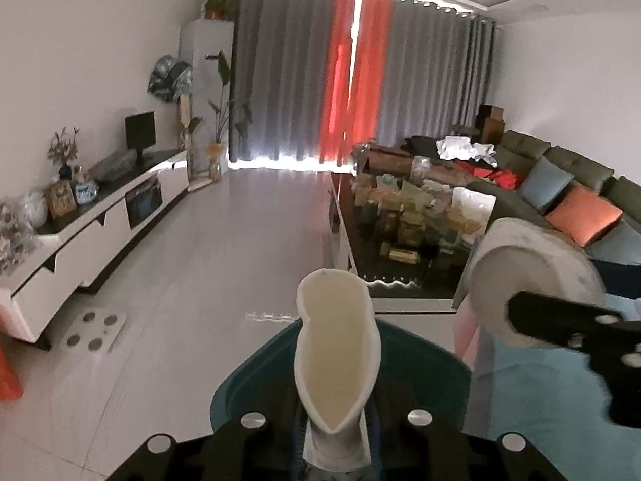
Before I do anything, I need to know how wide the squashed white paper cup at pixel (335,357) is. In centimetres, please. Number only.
2.7
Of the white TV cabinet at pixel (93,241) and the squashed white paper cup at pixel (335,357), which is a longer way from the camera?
white TV cabinet
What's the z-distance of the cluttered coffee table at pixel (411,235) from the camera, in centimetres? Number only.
106.7
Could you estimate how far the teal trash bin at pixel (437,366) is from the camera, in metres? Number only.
0.295
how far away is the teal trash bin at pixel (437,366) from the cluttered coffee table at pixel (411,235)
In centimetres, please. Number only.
82.5
